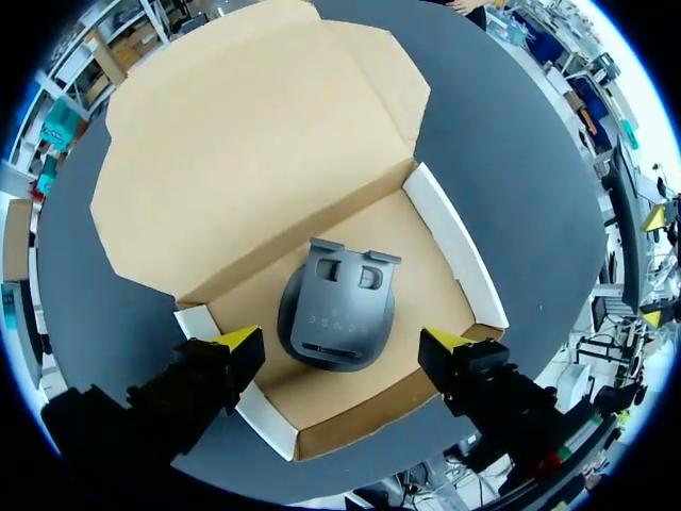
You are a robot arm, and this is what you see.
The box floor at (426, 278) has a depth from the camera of 0.165 m.
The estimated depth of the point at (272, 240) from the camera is 0.126 m.
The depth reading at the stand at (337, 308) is 0.139 m.
